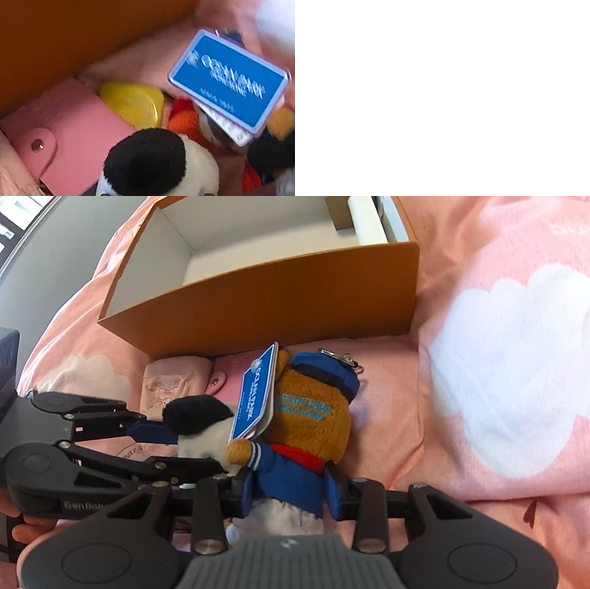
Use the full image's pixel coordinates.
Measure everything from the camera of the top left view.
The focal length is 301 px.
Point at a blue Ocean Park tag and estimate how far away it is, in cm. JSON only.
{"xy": [228, 79], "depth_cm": 16.0}
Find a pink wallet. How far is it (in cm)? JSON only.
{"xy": [71, 139], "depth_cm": 20.7}
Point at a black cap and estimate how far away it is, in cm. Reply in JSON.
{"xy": [155, 183], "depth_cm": 13.4}
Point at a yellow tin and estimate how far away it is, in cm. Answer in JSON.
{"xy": [133, 101], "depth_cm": 23.4}
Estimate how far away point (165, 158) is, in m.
0.136
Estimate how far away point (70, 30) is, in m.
0.177
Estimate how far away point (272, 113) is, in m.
0.150
